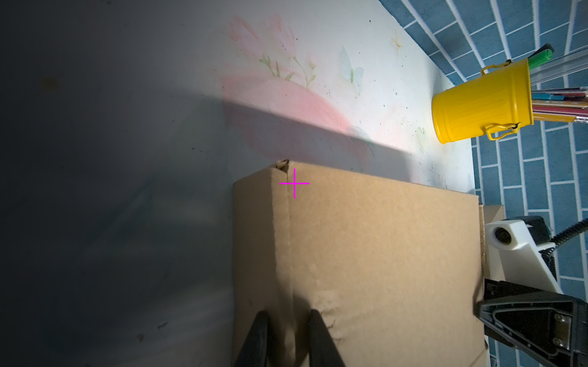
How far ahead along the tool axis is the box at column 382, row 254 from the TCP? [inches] 1.6 inches.
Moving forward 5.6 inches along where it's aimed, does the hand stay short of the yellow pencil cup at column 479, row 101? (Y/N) Y.
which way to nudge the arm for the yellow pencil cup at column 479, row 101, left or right Right.
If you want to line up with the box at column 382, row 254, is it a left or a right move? Right.
